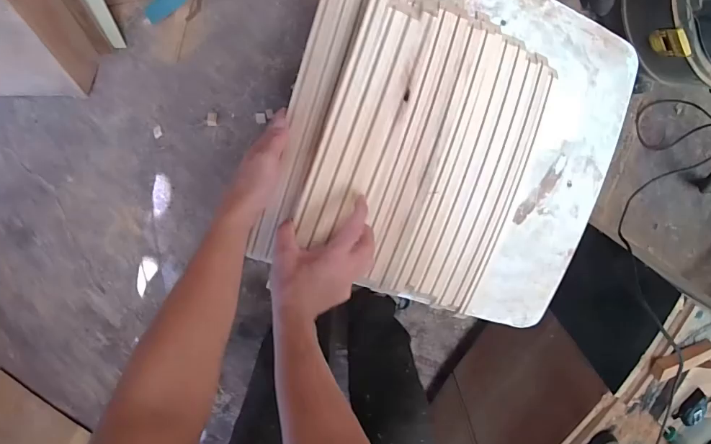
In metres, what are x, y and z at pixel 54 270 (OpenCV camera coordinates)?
(-0.913, 0.162, 1.126)

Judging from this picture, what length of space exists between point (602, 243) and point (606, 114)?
1.022ft

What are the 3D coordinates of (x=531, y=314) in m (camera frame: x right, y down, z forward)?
(0.310, 0.160, 0.717)

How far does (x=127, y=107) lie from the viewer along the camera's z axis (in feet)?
3.202

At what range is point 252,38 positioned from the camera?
94.8 centimetres

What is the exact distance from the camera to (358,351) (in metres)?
0.886

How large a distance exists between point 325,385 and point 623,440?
2.306 feet

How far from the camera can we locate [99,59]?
0.918 m

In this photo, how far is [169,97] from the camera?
38.04 inches

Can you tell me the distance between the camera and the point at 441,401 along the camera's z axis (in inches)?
44.71

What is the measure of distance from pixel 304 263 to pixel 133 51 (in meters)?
0.800

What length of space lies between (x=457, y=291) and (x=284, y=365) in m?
0.330

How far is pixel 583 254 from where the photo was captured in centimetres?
87.1

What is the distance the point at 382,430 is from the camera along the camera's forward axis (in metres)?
0.662

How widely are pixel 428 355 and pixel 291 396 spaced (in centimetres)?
89.2

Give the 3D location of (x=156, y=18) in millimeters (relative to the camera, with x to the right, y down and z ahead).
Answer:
(-456, -482, 886)

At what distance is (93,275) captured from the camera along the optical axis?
3.693 feet
